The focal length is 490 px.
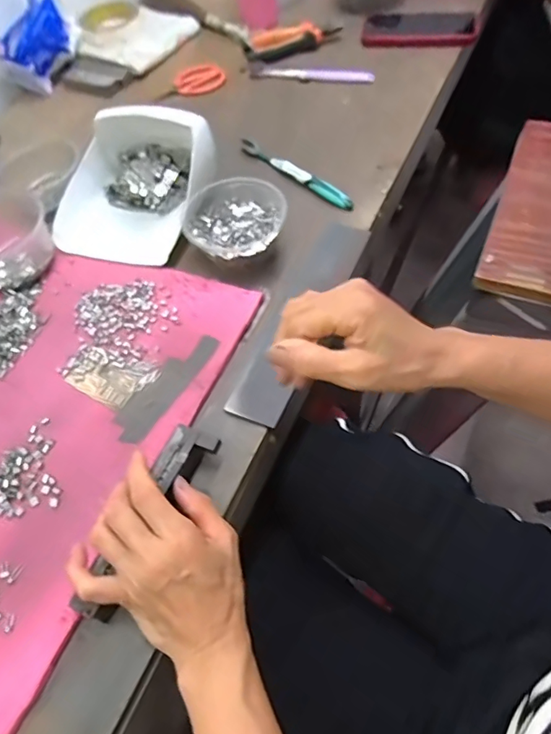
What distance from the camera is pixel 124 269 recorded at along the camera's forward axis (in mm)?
528

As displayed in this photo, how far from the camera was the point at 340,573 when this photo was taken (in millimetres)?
526

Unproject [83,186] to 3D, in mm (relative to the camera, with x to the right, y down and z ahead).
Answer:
(-226, -212, 577)

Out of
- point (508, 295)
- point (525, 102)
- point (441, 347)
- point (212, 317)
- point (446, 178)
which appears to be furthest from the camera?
point (446, 178)

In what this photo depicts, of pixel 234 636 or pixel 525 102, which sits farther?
pixel 525 102

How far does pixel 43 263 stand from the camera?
1.760 feet

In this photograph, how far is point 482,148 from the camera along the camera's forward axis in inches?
40.49

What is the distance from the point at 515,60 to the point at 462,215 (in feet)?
1.737

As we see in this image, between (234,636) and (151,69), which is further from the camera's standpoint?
(151,69)

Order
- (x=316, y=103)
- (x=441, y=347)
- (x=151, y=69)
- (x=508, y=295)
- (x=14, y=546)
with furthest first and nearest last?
(x=151, y=69)
(x=316, y=103)
(x=508, y=295)
(x=14, y=546)
(x=441, y=347)

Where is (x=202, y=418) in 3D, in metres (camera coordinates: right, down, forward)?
(-0.065, 0.046, 0.439)

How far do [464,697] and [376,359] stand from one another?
1.011 ft

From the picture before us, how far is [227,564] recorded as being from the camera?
0.348m

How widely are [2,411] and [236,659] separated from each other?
29.8 centimetres

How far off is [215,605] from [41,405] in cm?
24.3

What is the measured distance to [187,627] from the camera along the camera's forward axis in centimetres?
33.1

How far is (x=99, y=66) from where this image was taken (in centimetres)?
75.3

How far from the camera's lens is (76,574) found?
0.334 m

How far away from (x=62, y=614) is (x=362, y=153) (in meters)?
0.569

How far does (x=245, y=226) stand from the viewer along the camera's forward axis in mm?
527

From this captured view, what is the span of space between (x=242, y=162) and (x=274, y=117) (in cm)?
9.1

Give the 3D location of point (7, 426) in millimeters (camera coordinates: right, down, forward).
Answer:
(-239, 53, 440)

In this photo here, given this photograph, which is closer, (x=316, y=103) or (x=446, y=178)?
(x=316, y=103)
